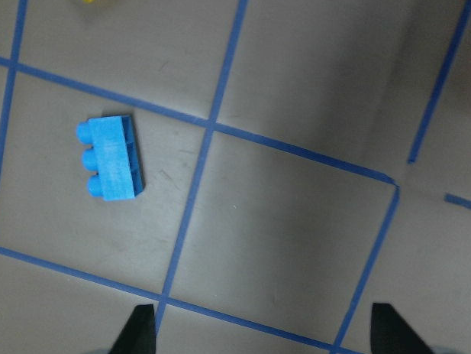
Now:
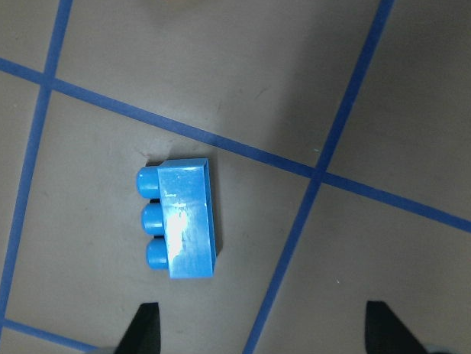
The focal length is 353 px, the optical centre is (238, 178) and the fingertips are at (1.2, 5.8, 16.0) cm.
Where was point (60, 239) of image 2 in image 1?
[28, 181]
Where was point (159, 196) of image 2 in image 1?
[92, 141]
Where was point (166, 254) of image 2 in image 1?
[100, 184]
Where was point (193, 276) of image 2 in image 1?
[120, 198]
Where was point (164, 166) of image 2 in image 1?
[94, 118]
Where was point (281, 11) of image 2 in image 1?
[173, 7]
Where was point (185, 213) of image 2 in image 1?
[111, 153]
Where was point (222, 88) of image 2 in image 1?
[136, 63]
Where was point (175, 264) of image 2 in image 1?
[106, 190]
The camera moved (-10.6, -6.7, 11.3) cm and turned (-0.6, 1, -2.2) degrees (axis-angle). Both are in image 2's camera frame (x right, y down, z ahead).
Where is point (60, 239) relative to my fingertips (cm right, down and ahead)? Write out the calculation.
Same point in image 1: (28, 181)
Lens distortion: small
Without the rotation = (28, 181) rotated by (0.6, -1, 2.2) degrees = (20, 169)
Shift in y = 169 - 239 = -70 px
Pixels from centre = 169 - 178 = -9 px
Depth = (focal length * move down - pixels from centre * move ahead) / shift = (353 * (-6.7) - (-9) * 11.3) / (-70) = (-2365.1 - (-101.7)) / (-70) = -2263.4 / (-70) = 32.3 cm
Right of the camera = (x - centre x) * depth / focal length = (60 - 238) * 32.3 / 353 = -16.3 cm
Down from the camera = (y - centre y) * depth / focal length = (239 - 178) * 32.3 / 353 = 5.6 cm
From the fingertips = (right, down, depth) - fingertips = (-16.3, 5.6, 32.3) - (1.2, 5.8, 16.0) = (-17.5, -0.2, 16.3) cm
Between the fingers? no
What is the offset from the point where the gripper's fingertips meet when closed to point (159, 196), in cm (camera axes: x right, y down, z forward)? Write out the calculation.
Same point in image 1: (92, 141)
Lens distortion: small
Without the rotation = (92, 141) rotated by (0.6, -1, 2.2) degrees = (86, 131)
Shift in x = 86 - 159 = -73 px
Pixels from centre = 86 - 238 = -152 px
Depth = (focal length * move right - pixels from centre * move ahead) / shift = (353 * (-10.6) - (-152) * 11.3) / (-73) = (-3741.8 - (-1717.6)) / (-73) = -2024.2 / (-73) = 27.7 cm
Right of the camera = (x - centre x) * depth / focal length = (159 - 238) * 27.7 / 353 = -6.2 cm
Down from the camera = (y - centre y) * depth / focal length = (196 - 178) * 27.7 / 353 = 1.4 cm
From the fingertips = (right, down, depth) - fingertips = (-6.2, 1.4, 27.7) - (1.2, 5.8, 16.0) = (-7.4, -4.4, 11.7) cm
Between the fingers? no
